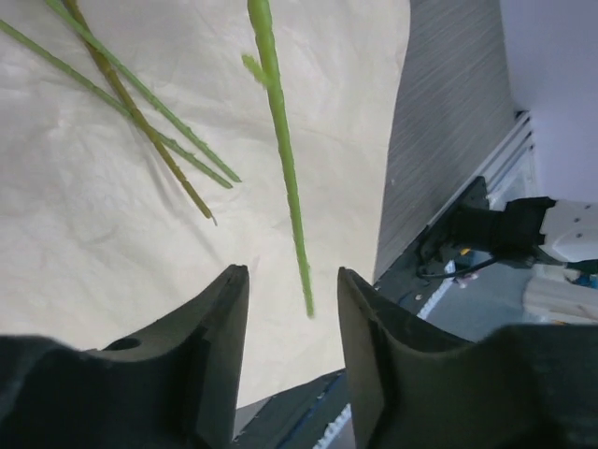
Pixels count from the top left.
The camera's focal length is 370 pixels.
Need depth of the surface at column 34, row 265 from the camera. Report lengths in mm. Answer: roughly 233 mm
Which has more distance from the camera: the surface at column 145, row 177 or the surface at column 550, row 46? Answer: the surface at column 550, row 46
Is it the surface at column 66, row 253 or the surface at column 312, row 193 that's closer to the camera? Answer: the surface at column 66, row 253
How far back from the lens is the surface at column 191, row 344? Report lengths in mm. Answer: roughly 71 mm
